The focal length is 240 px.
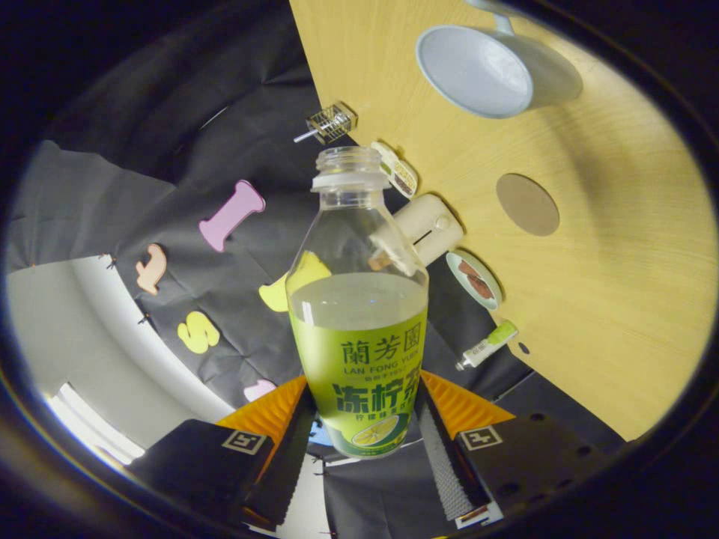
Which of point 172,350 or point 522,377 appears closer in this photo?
point 522,377

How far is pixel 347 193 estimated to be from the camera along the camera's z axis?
0.310 ft

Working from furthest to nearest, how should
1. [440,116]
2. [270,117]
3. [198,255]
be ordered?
[198,255]
[270,117]
[440,116]

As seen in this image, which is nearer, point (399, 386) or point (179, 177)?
point (399, 386)

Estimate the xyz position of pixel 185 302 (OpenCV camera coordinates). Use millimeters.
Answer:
(-775, 163, 854)

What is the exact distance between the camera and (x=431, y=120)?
1.052 feet

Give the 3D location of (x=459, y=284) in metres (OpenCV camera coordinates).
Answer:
(0.329, 0.054, 0.747)

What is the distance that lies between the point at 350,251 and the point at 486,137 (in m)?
0.308

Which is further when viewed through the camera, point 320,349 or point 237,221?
point 237,221

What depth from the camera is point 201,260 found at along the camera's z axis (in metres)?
0.809

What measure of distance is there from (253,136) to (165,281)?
2.657 feet

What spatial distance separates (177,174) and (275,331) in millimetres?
884

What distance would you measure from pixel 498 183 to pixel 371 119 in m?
0.373

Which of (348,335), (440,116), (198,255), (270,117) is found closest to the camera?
(348,335)

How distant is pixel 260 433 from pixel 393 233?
11.2cm

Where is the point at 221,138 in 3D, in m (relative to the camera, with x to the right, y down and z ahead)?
(-0.543, -0.589, 0.685)

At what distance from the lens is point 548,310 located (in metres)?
0.414

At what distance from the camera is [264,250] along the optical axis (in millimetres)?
790

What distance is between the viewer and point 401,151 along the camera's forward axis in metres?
0.527

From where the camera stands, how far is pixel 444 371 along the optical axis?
814 millimetres

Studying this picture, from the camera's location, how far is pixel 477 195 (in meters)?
0.406

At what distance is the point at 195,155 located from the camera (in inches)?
27.60

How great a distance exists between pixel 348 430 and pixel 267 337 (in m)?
0.863
